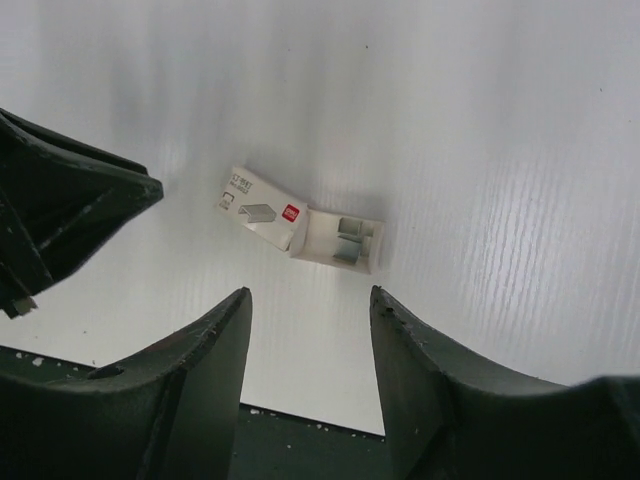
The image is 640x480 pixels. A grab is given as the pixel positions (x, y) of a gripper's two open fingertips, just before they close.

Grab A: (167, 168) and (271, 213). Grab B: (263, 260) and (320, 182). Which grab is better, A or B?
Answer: B

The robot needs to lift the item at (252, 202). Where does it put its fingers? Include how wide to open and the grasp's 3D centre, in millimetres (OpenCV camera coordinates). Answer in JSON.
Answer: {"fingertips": [[252, 253], [284, 159]], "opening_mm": 62, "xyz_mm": [-32, -22, 244]}

